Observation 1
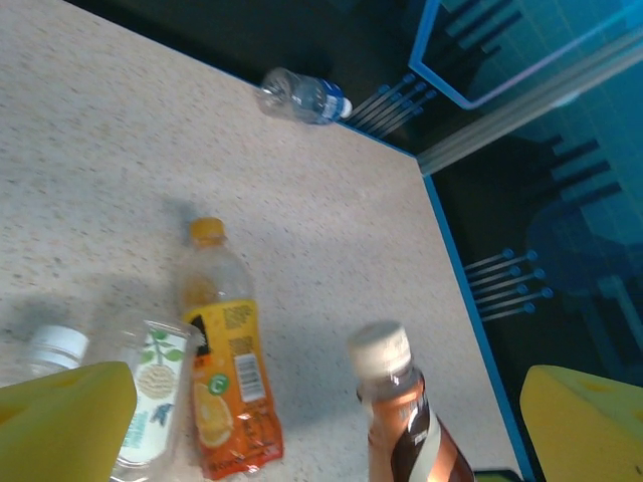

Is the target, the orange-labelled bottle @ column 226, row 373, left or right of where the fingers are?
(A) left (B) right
(A) left
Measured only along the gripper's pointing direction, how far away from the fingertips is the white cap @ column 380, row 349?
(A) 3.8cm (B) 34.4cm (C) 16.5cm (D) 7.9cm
(D) 7.9cm
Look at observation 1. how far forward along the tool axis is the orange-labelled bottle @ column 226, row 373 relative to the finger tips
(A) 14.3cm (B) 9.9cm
(A) 14.3cm
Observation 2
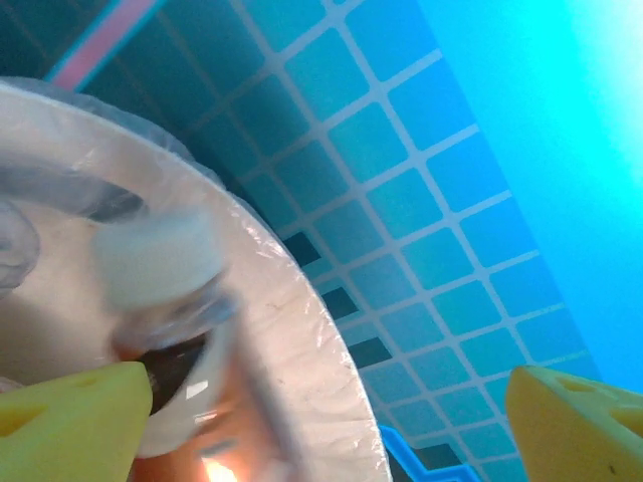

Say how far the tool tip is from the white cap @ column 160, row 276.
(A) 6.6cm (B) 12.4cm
(B) 12.4cm
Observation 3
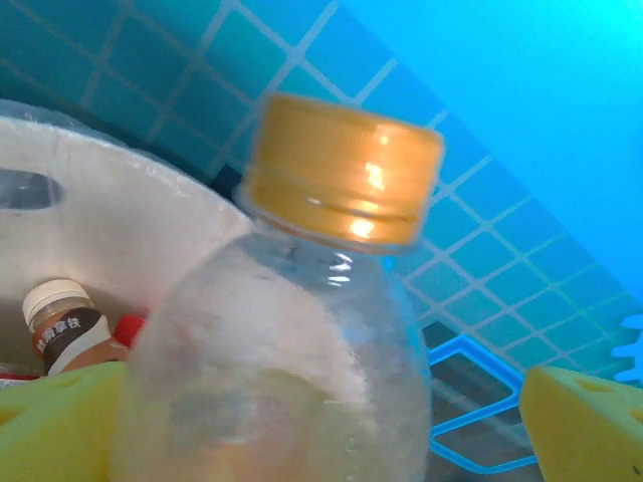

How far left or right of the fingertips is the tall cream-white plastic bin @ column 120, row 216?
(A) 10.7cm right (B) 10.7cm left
(B) 10.7cm left
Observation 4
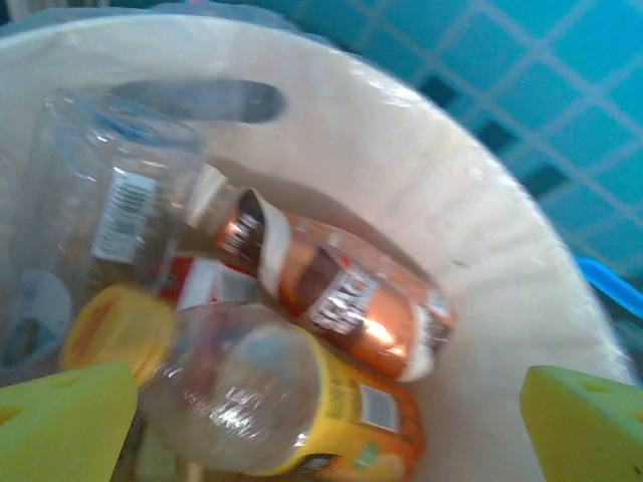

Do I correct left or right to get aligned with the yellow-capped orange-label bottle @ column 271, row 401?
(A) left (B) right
(A) left
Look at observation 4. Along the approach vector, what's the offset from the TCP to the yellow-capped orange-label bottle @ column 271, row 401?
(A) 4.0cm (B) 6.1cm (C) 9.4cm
(A) 4.0cm
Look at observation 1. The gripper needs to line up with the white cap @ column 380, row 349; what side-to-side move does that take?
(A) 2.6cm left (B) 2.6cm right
(B) 2.6cm right
